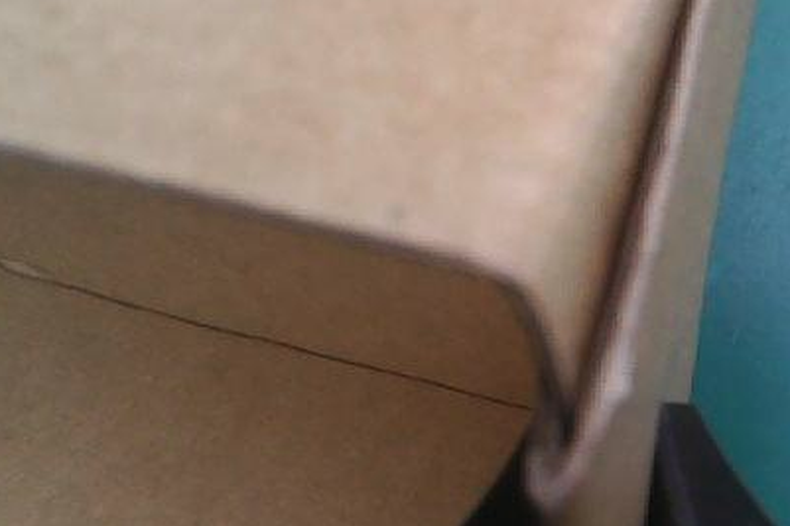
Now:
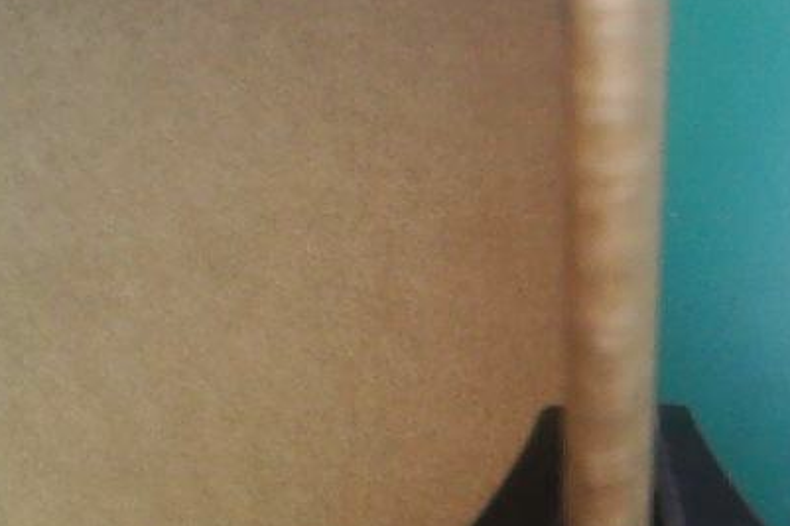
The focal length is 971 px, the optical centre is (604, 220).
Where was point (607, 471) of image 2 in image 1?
moved
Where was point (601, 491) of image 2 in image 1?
moved
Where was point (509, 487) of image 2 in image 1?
on the gripper
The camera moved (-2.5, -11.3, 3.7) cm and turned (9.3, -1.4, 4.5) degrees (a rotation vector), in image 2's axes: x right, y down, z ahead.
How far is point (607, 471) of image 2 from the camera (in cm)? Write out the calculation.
Same point in image 1: it moved, so can't triangulate
Depth by eye: about 7.8 cm
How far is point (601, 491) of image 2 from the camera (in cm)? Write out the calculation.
Same point in image 1: it moved, so can't triangulate
Depth by eye: about 7.8 cm
